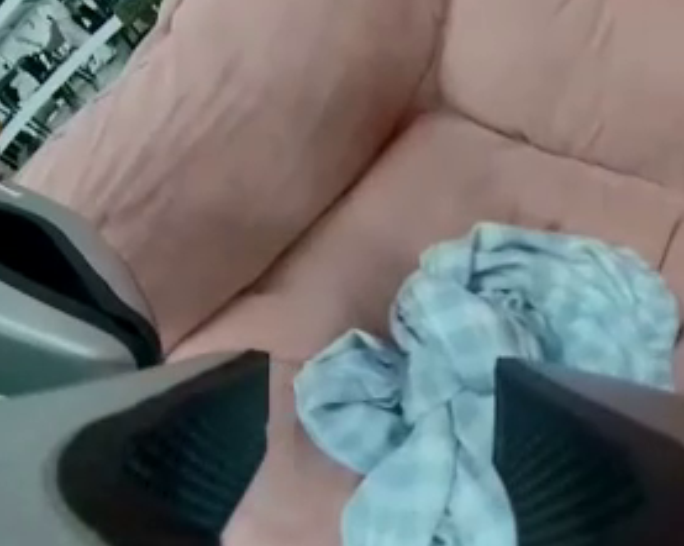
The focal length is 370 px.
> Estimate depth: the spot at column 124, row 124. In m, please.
About 0.208 m from the camera.
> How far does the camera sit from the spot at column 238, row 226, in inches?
Around 9.8 in.
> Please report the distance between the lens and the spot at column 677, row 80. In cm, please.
Maybe 14.8 cm.
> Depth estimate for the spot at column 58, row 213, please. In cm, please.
Looks like 14.0 cm.
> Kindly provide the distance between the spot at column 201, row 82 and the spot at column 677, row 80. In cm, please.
Somewhere around 29.6 cm.
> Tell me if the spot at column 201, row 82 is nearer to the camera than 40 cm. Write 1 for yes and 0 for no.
1
